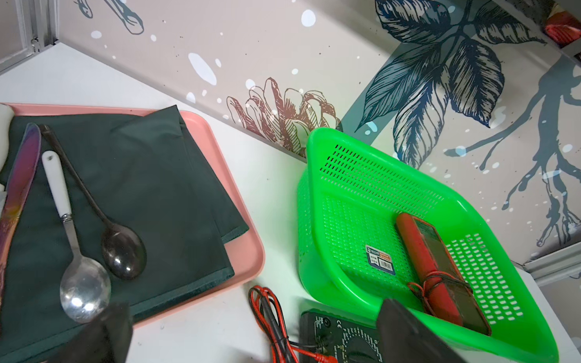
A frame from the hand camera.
Prompt: Say which is nearer to the lens: the surface at (x=363, y=358) or the surface at (x=488, y=213). Reply in plain English.
Response: Between the surface at (x=363, y=358) and the surface at (x=488, y=213), the one closer to the camera is the surface at (x=363, y=358).

Prompt: Depth estimate for the surface at (x=183, y=309), please. [centimetres] Reply in plain English.
Response: Measured from the camera, the surface at (x=183, y=309) is 25.8 cm away.

Prompt: dist the surface at (x=183, y=309) to the surface at (x=149, y=132), in centimetres? Reply in plain English.
Response: A straight line from the surface at (x=183, y=309) to the surface at (x=149, y=132) would be 21.6 cm long.

